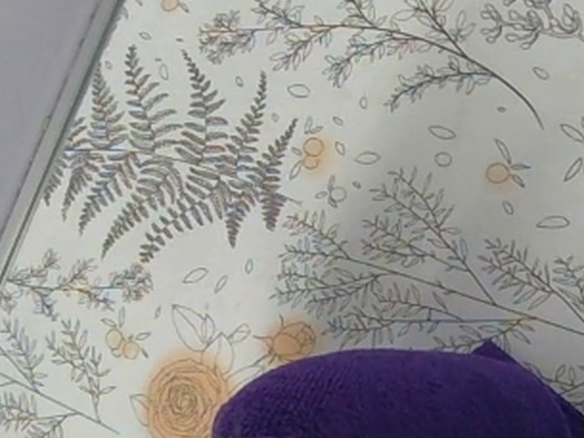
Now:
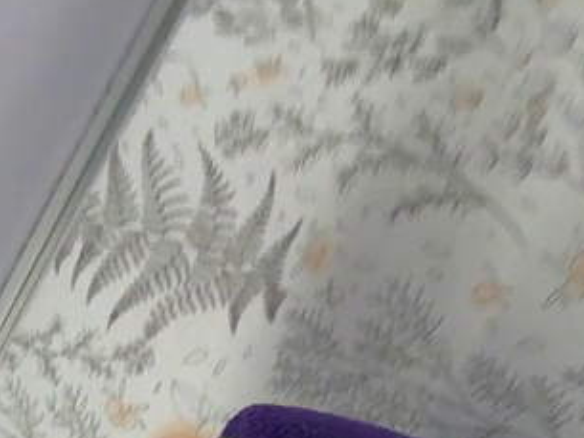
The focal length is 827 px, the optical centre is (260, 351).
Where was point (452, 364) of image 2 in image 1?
[468, 254]
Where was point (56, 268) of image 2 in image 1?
[46, 200]
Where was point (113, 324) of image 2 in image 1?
[108, 251]
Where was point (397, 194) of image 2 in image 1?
[396, 78]
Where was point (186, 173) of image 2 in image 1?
[172, 84]
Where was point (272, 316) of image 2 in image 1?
[272, 224]
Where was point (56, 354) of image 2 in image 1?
[52, 289]
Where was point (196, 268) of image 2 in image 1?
[189, 183]
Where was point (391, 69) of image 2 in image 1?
out of view
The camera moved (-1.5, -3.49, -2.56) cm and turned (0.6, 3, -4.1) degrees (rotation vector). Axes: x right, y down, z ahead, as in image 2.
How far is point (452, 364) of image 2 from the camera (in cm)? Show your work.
Match in image 1: (468, 254)
Lens distortion: small
With the camera's turn undone = (468, 254) rotated by (-0.6, -3, 4.1) degrees = (428, 277)
Disparity in y = 277 − 364 = -87 px
Pixels from centre = 277 − 351 = -74 px
Depth = (focal length × move down − pixels from centre × move ahead) ÷ disparity = (827 × (-3.49) − (-74) × (-2.56)) ÷ (-87) = (-2886.23 − 189.44) ÷ (-87) = -3075.67 ÷ (-87) = 35.4 cm
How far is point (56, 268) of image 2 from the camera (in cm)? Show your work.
Match in image 1: (46, 200)
Lens distortion: small
With the camera's turn undone = (46, 200) rotated by (-0.6, -3, 4.1) degrees = (11, 190)
Disparity in y = 190 − 268 = -78 px
Pixels from centre = 190 − 351 = -161 px
Depth = (focal length × move down − pixels from centre × move ahead) ÷ disparity = (827 × (-3.49) − (-161) × (-2.56)) ÷ (-78) = (-2886.23 − 412.16) ÷ (-78) = -3298.39 ÷ (-78) = 42.3 cm
